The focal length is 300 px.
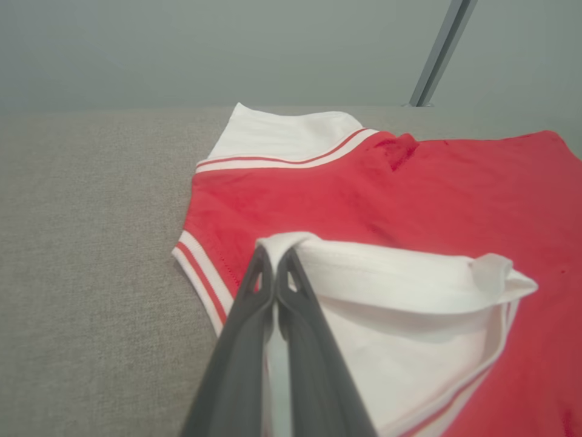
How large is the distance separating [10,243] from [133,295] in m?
0.080

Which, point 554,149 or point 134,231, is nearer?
point 134,231

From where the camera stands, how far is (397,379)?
0.393 ft

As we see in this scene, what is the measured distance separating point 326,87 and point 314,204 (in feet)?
1.776

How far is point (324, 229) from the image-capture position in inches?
7.34

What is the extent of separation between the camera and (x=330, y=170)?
226mm

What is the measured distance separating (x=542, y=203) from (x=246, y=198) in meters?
0.239

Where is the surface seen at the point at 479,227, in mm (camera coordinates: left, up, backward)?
(-130, -6, -207)

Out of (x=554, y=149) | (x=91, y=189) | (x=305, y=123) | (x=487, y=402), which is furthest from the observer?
(x=554, y=149)

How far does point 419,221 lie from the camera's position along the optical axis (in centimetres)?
20.0

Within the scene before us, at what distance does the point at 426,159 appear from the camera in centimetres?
26.8

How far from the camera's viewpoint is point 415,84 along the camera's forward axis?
2.373 feet

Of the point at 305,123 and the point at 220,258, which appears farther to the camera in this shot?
the point at 305,123

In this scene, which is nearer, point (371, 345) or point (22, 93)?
point (371, 345)

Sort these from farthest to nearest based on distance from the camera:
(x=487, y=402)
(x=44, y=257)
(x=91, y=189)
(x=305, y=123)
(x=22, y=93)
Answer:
(x=22, y=93) → (x=305, y=123) → (x=91, y=189) → (x=44, y=257) → (x=487, y=402)

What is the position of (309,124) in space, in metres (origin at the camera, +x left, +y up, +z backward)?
(-0.018, 0.090, -0.289)

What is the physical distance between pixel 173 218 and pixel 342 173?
0.404ft

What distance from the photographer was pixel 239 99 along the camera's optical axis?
0.620 meters

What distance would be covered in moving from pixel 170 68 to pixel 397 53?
0.469 meters

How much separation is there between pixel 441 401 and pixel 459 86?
84.7 cm

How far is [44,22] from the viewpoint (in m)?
0.442

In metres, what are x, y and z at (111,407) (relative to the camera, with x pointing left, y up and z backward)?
(0.070, -0.074, -0.107)

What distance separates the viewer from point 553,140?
340 mm
